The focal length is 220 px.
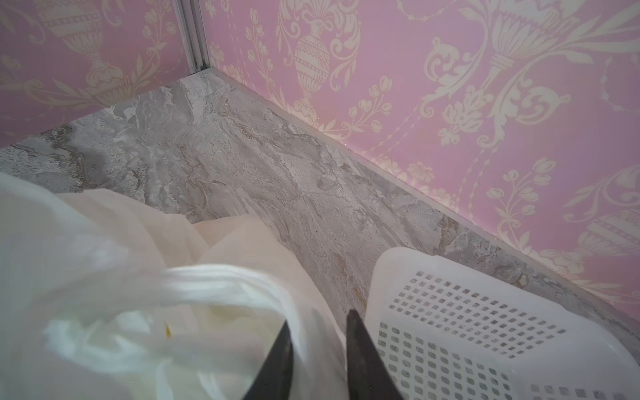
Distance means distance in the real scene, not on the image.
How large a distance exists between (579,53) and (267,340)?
1.337 ft

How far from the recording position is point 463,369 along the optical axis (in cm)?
27.4

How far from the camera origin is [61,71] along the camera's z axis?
0.40m

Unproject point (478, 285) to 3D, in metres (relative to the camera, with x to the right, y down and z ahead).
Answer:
(0.165, 0.090, 0.236)

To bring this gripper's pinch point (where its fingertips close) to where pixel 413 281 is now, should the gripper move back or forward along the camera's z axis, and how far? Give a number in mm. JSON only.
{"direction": "forward", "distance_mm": 158}

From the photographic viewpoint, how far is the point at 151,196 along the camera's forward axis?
0.34 meters

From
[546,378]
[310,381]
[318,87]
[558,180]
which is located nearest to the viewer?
[310,381]

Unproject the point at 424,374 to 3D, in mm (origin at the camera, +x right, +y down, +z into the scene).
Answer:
(120, 198, 263)

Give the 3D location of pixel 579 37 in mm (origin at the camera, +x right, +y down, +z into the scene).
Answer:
(280, -161, 244)

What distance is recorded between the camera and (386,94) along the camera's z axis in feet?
1.28

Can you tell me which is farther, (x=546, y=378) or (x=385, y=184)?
(x=385, y=184)

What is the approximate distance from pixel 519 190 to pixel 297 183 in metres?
0.37

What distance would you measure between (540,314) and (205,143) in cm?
52.1

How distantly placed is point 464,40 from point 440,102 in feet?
0.26

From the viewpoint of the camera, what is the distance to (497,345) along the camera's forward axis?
27.4cm

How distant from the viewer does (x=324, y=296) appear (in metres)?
0.30

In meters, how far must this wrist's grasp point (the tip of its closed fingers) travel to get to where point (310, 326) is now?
0.02

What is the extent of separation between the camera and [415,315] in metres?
0.28

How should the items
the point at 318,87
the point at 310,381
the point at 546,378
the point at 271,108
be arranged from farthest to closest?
1. the point at 271,108
2. the point at 318,87
3. the point at 546,378
4. the point at 310,381

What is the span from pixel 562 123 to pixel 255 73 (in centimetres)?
55.7

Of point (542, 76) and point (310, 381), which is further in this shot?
point (542, 76)

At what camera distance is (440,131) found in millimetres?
380

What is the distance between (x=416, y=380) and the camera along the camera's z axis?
0.861ft

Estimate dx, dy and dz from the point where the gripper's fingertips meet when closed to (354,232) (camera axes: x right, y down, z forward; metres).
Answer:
(0.054, 0.007, 0.270)

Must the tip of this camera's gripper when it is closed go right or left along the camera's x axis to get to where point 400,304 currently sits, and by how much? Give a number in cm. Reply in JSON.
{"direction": "right", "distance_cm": 9.9}

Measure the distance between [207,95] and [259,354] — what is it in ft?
1.72

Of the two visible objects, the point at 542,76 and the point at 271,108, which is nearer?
the point at 542,76
